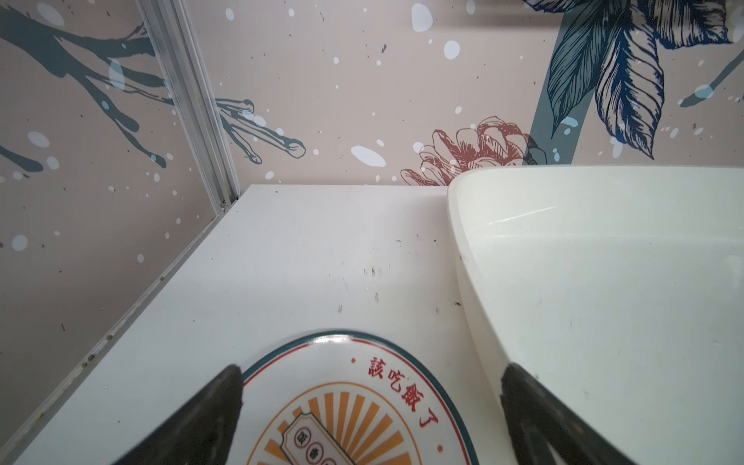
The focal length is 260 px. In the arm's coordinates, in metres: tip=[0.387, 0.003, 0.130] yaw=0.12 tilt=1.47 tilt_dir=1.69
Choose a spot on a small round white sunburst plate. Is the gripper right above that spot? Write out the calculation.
Small round white sunburst plate: at (353, 405)
Spot straight below the gripper: below the picture
Error right in the picture ≈ -0.012 m
Error up in the picture ≈ 0.044 m
Picture right, in the arm's axes = (cos(yaw), sin(yaw)) = (cos(0.12), sin(0.12)) = (0.993, 0.120)
Picture up, in the arm's axes = (-sin(yaw), cos(yaw)) = (-0.120, 0.993)
Move = error right × picture right + error up × picture up = -0.012 × (0.993, 0.120) + 0.044 × (-0.120, 0.993) = (-0.017, 0.042) m
New position = tip + move = (0.387, 0.003) + (-0.017, 0.042) = (0.370, 0.045) m
Length of the move = √((-0.017)² + 0.042²) = 0.045 m
Lined up (within 0.02 m)? 0.045 ≥ 0.02, so no
